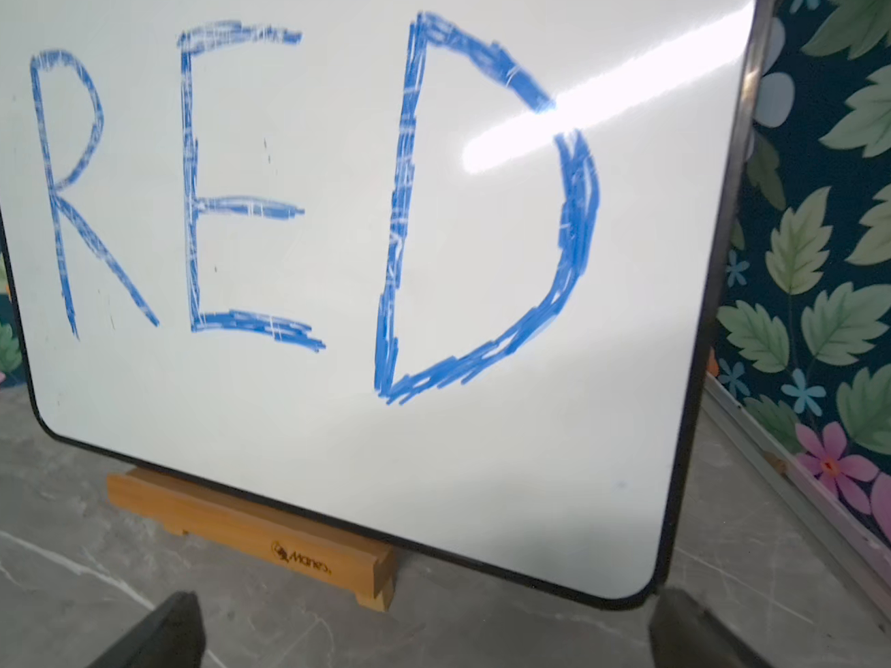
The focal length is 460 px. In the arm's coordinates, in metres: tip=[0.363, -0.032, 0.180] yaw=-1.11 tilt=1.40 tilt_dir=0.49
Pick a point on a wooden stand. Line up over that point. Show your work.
Wooden stand: pixel (313, 548)
Spot straight below the gripper: below the image
Offset right in the image ≈ -0.073 m
Offset up in the image ≈ 0.090 m
Image right, in the arm's axes = (cos(yaw), sin(yaw)) = (cos(-1.11), sin(-1.11)) = (0.445, -0.896)
Image up, in the arm's axes = (-sin(yaw), cos(yaw)) = (0.896, 0.445)
Move = offset right · image right + offset up · image up = -0.073 · (0.445, -0.896) + 0.090 · (0.896, 0.445) = (0.048, 0.105) m
Target = tip + move = (0.363, -0.032) + (0.048, 0.105) = (0.411, 0.073) m
Length of the move = √(0.048² + 0.105²) = 0.115 m
Lined up already (within 0.02 m)? 0.115 ≥ 0.02, so no
